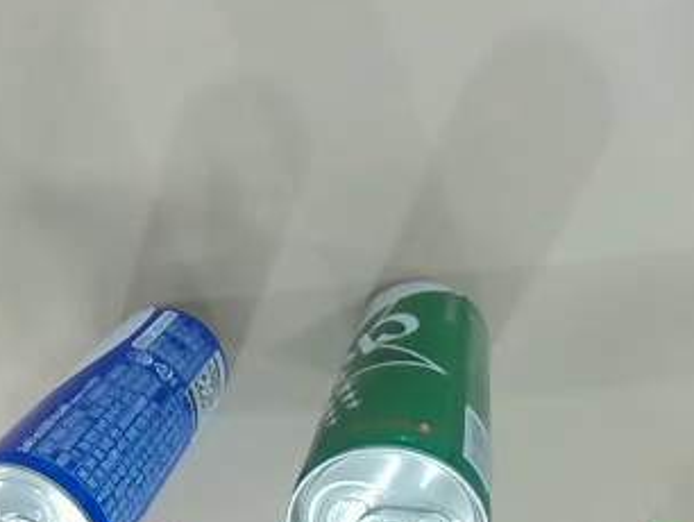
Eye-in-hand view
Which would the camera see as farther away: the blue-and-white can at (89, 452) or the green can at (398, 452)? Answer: blue-and-white can
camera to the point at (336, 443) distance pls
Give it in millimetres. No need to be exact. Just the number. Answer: 201
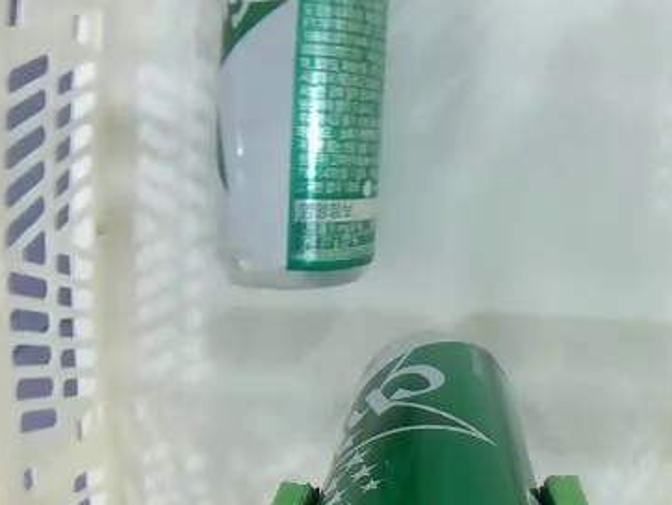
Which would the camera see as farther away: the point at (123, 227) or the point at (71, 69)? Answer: point at (123, 227)
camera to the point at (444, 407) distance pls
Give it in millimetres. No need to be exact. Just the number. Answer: 145
